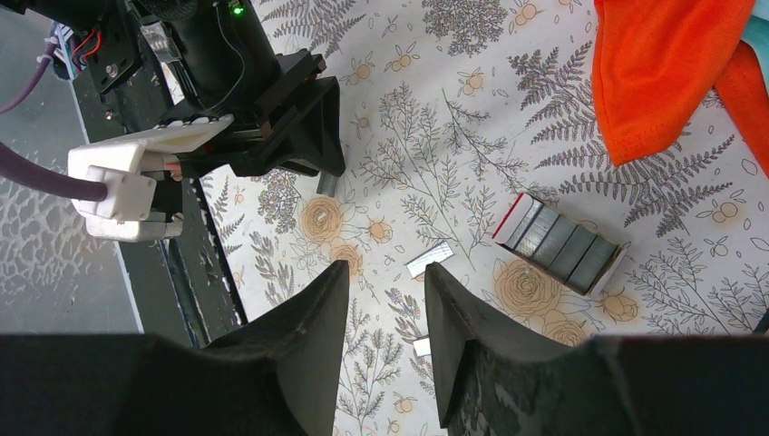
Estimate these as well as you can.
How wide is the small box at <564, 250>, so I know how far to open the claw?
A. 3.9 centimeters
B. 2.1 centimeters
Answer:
A. 3.9 centimeters
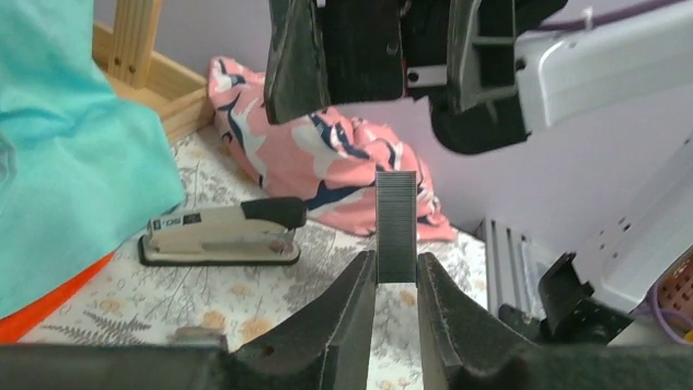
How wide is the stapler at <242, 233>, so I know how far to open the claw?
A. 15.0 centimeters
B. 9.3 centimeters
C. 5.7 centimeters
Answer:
C. 5.7 centimeters
